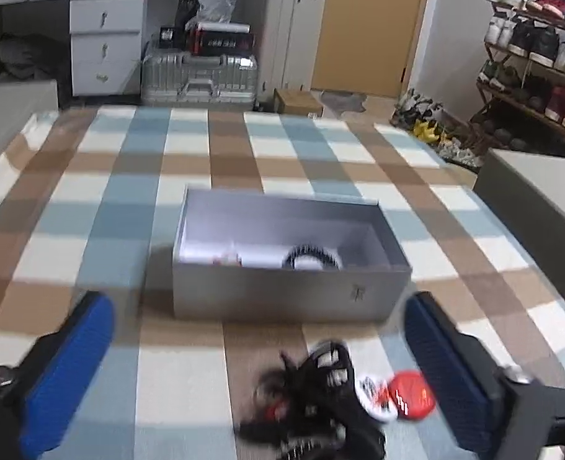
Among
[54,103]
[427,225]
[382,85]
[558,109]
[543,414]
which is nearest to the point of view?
[543,414]

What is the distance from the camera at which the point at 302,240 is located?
376 mm

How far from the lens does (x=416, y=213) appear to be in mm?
477

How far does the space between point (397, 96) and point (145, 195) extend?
2496 millimetres

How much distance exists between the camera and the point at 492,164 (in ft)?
1.95

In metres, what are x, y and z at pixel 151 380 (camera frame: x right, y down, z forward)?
(-0.090, 0.108, 0.243)

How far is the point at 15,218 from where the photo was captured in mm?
340

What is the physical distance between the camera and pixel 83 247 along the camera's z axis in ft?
1.09

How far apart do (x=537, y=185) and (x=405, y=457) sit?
0.49 meters

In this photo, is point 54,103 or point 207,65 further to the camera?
point 207,65

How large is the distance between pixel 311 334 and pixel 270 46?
1.59 m

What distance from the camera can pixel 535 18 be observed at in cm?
119.3

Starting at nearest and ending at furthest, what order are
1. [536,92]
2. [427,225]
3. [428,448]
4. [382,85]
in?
[428,448], [427,225], [536,92], [382,85]

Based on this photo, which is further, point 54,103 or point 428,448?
point 54,103

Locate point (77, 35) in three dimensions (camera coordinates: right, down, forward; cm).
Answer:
(-90.8, -85.4, 136.0)

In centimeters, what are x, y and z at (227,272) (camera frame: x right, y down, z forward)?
(-3.9, 3.0, 26.8)

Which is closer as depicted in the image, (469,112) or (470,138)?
(470,138)

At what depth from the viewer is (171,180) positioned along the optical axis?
451mm

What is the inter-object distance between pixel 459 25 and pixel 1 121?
2433 mm

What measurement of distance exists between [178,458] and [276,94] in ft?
5.46

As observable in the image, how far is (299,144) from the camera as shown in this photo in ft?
1.94

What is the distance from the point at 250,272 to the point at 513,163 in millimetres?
540

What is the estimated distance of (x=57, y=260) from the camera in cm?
31.1
